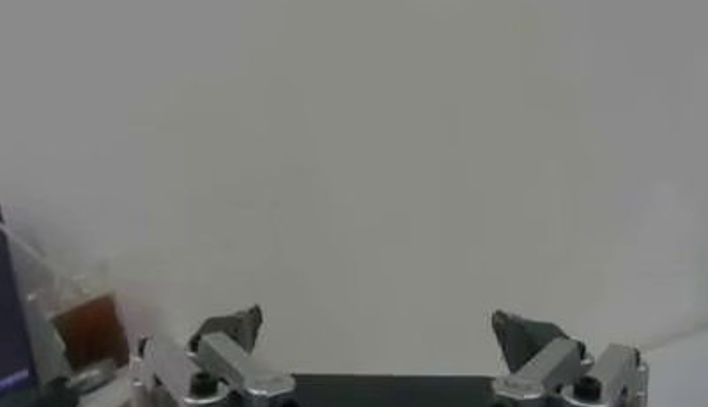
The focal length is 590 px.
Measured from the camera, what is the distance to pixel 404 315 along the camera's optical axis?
661 mm

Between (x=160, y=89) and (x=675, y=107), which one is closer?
(x=675, y=107)

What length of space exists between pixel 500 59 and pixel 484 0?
2.56 inches

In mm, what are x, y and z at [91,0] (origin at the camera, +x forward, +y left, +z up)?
(703, 321, 247)

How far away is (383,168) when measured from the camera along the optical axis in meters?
0.651

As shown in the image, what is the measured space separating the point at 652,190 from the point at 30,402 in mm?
616

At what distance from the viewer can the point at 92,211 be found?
0.725 m

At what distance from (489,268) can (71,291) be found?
0.493m

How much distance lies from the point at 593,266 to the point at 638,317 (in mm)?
69

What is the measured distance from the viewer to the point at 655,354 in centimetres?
58.1

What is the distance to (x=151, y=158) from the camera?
27.68 inches

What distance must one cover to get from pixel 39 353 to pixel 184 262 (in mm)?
210

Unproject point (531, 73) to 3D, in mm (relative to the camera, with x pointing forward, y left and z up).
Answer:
(615, -189, 138)

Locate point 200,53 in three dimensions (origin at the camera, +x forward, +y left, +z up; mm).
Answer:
(681, 180, 176)

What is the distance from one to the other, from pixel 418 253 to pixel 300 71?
245 mm

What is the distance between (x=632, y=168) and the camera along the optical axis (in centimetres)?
60.4

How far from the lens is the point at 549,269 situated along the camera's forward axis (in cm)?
62.7

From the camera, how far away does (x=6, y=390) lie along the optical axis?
70.0cm

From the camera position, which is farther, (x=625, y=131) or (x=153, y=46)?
(x=153, y=46)

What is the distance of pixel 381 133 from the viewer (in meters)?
0.648

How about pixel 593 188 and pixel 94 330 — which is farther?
pixel 94 330
